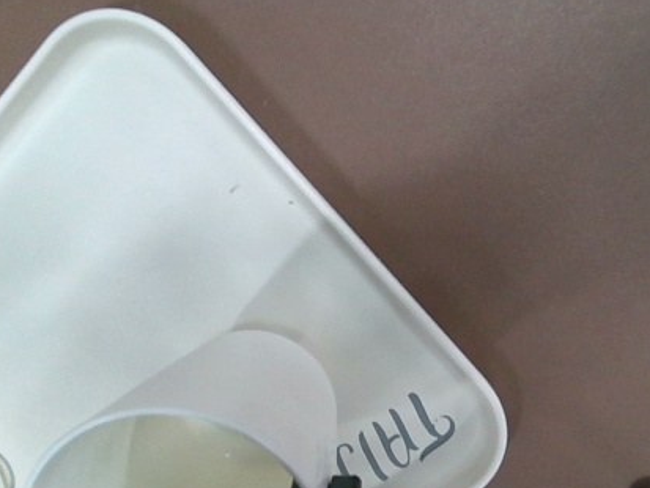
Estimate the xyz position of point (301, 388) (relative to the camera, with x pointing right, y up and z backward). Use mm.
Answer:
(-7, -44, -184)

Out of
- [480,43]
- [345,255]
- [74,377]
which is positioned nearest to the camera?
[480,43]

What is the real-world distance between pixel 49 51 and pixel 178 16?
44 millimetres

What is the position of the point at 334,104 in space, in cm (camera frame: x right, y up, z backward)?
(0.4, 4.8, -21.4)

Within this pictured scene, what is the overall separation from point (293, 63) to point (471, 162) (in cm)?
7.0

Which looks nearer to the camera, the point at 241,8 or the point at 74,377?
the point at 241,8

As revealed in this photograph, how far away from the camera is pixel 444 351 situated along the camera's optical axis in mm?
221

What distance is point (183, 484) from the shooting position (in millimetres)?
199

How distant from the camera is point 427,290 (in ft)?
0.73

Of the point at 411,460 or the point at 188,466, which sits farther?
the point at 411,460

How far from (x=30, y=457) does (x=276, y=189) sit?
0.17 m

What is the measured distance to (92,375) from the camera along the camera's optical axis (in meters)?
0.25

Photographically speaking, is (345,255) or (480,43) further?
(345,255)

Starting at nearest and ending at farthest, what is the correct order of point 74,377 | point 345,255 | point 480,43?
point 480,43, point 345,255, point 74,377

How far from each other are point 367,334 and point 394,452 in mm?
51

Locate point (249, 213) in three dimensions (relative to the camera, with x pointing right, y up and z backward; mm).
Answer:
(-27, 11, -225)

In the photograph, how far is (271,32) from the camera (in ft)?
0.70

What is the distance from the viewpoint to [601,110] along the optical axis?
198 mm

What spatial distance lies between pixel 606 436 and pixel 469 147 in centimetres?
12.2

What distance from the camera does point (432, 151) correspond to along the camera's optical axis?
0.693 ft

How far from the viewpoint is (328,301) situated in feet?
0.74

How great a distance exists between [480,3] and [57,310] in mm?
195

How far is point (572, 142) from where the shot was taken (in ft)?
0.66
